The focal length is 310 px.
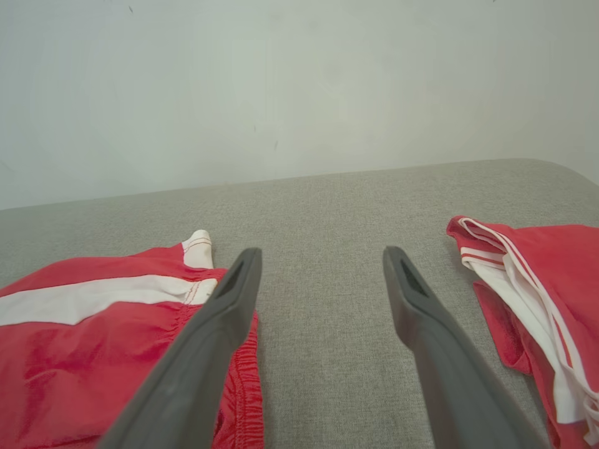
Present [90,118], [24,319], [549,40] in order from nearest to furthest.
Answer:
[24,319] → [549,40] → [90,118]

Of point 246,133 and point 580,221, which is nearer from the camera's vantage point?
point 580,221

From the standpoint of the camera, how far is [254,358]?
0.18 m

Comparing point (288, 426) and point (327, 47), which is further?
point (327, 47)

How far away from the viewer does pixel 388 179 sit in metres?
0.39

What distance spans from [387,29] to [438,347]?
0.51m

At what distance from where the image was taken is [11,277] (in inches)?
12.71

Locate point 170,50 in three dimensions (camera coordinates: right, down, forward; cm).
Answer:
(-20.4, -27.7, 49.6)

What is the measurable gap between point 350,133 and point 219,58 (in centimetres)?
24.5

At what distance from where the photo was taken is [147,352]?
0.596 ft

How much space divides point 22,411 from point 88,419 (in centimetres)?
5.3

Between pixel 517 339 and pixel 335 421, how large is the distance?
122 millimetres

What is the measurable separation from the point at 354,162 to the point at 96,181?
0.52 meters

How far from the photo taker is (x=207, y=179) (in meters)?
0.62

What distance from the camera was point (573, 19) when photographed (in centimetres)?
40.0

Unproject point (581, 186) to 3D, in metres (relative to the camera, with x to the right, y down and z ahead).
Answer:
(0.342, -0.047, 0.328)

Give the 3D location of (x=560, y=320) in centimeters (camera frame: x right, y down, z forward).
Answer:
(14.9, 5.6, 15.7)

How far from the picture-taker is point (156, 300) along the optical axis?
0.694 feet

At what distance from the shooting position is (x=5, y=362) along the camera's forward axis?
0.656ft

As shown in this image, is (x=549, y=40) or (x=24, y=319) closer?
(x=24, y=319)

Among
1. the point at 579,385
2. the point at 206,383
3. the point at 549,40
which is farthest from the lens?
the point at 549,40

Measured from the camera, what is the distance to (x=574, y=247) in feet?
0.66

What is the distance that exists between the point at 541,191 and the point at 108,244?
0.49m
